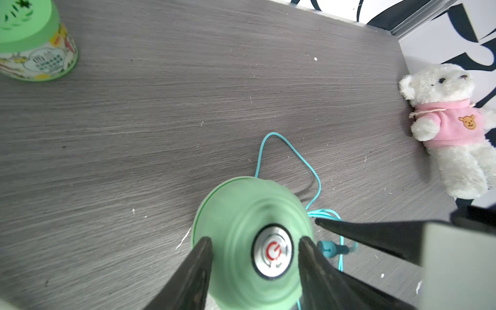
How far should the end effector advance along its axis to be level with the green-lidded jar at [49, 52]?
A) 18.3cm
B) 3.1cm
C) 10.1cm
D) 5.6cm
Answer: C
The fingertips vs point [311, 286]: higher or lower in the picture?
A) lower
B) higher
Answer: B
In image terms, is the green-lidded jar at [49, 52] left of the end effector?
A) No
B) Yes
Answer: B
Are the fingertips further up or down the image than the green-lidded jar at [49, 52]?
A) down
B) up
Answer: A
